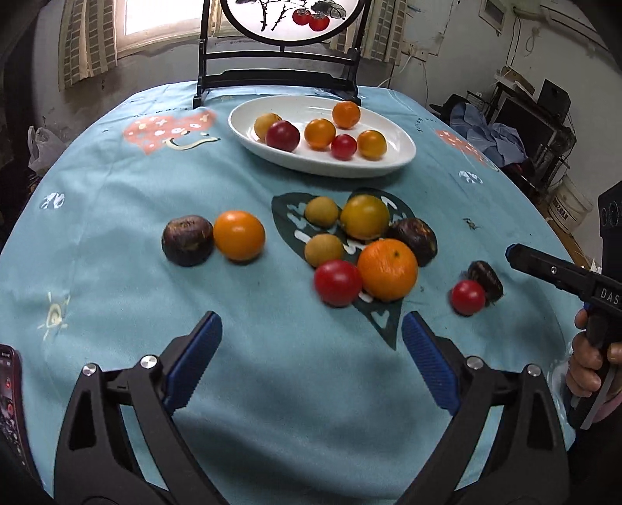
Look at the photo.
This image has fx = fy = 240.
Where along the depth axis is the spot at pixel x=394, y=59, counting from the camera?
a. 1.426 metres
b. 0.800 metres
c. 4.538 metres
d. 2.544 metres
b

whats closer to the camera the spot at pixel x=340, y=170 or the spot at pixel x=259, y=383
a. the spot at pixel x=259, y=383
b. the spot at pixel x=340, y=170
a

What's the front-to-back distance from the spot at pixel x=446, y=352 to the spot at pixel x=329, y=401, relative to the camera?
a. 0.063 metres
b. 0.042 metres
b

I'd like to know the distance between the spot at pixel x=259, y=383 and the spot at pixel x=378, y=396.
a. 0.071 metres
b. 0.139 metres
a

